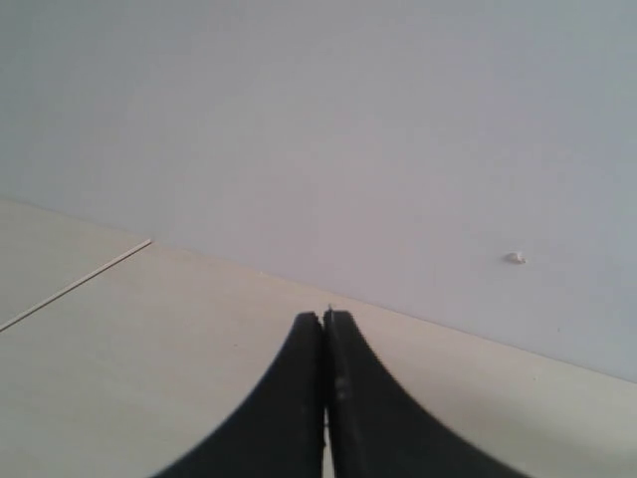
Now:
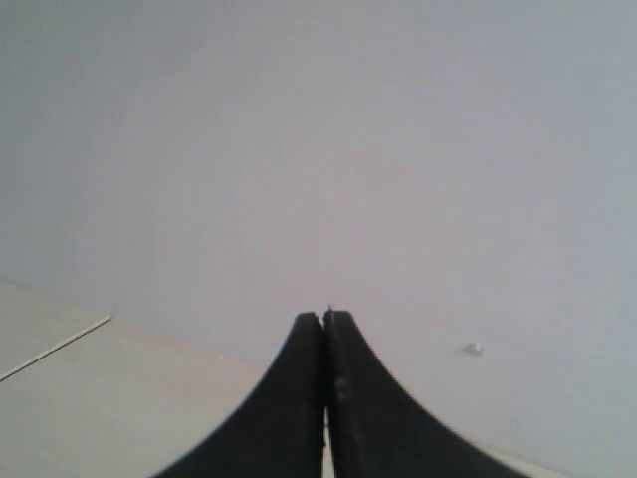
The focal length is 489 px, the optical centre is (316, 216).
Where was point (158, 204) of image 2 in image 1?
[183, 126]
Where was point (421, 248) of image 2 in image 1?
[459, 157]
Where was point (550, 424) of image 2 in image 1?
[594, 331]
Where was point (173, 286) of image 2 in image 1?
[205, 209]
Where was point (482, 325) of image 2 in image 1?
[524, 234]
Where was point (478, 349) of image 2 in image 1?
[519, 258]
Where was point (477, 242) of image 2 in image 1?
[520, 147]
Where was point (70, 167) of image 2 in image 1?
[90, 92]
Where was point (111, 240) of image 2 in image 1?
[140, 165]
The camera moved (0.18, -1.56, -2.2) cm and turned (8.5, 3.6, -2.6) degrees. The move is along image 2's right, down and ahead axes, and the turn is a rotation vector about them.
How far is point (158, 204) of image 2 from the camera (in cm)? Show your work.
In image 1: (183, 126)
Lens distortion: small
With the camera's turn undone = (183, 126) rotated by (-8.5, -3.6, 2.6) degrees = (155, 192)
Disparity in y = 192 - 204 = -12 px
Pixels from centre = 192 - 216 = -24 px
Depth = (focal length * move down - pixels from centre * move ahead) / disparity = (489 * (-1.56) - (-24) * (-2.2)) / (-12) = (-762.84 - 52.8) / (-12) = -815.64 / (-12) = 68.0 cm
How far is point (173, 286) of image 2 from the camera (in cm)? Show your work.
In image 1: (205, 209)
Lens distortion: small
With the camera's turn undone = (205, 209) rotated by (-8.5, -3.6, 2.6) degrees = (170, 277)
Disparity in y = 277 - 286 = -9 px, too small to triangulate
Depth ≈ 69.6 cm
